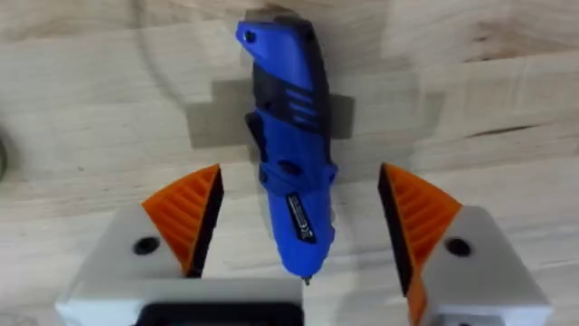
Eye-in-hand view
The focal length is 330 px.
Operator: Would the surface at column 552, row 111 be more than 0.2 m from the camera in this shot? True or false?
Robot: true
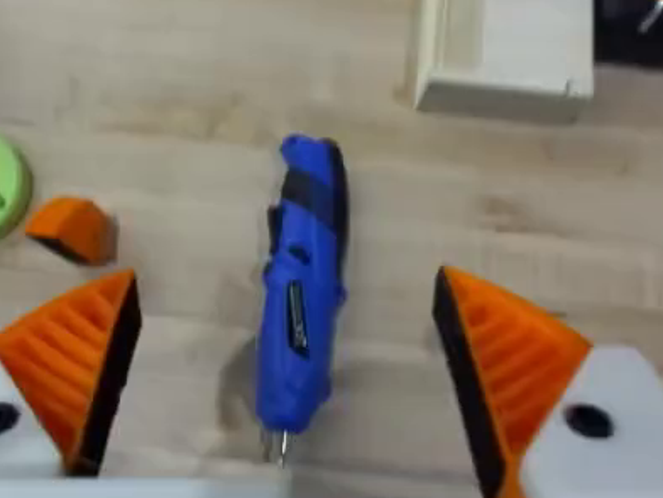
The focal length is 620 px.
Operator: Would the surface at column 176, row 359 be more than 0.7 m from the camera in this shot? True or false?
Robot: false
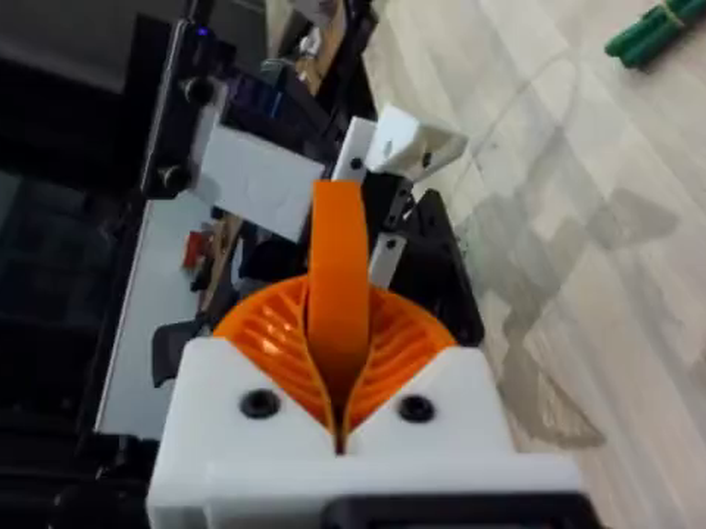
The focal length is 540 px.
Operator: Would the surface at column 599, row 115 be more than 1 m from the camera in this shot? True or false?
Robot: false
